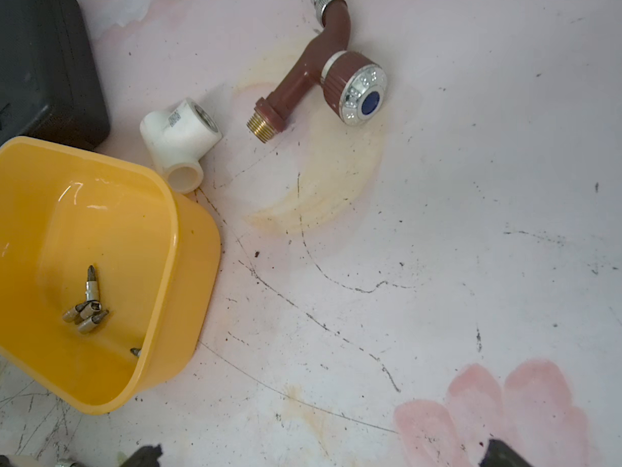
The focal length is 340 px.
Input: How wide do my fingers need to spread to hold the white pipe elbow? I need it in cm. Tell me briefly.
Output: The white pipe elbow measures 5.8 cm across.
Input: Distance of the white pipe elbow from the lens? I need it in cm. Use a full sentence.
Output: The white pipe elbow appears at a camera distance of 26.9 cm.
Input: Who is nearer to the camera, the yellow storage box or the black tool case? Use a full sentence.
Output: The yellow storage box and the black tool case differ in depth, and the closer of them is the yellow storage box.
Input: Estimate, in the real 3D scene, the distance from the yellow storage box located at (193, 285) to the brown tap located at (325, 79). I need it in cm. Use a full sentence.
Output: distance from the yellow storage box to the brown tap is roughly 16.1 cm
